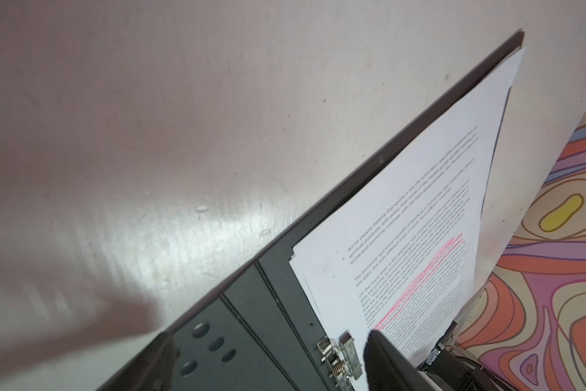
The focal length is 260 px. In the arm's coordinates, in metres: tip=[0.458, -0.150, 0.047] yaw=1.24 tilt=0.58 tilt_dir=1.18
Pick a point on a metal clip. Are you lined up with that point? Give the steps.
Metal clip: at (340, 357)
Going straight down, the gripper lands at: (228, 301)
Offset right in the picture ~ 0.097 m
Offset up in the picture ~ -0.123 m
Picture right, in the arm's axes = (cos(yaw), sin(yaw)) = (cos(1.24), sin(1.24)) = (0.325, 0.946)
Picture up, in the arm's axes = (-sin(yaw), cos(yaw)) = (-0.946, 0.325)
Move = offset right * picture right + offset up * picture up = 0.097 * (0.325, 0.946) + (-0.123) * (-0.946, 0.325) = (0.148, 0.052) m
Goal = tip + move = (0.458, -0.150) + (0.148, 0.052) = (0.606, -0.098) m
Distance to move = sqrt(0.148**2 + 0.052**2) = 0.157 m
Lined up (within 0.02 m)? 0.157 >= 0.02, so no
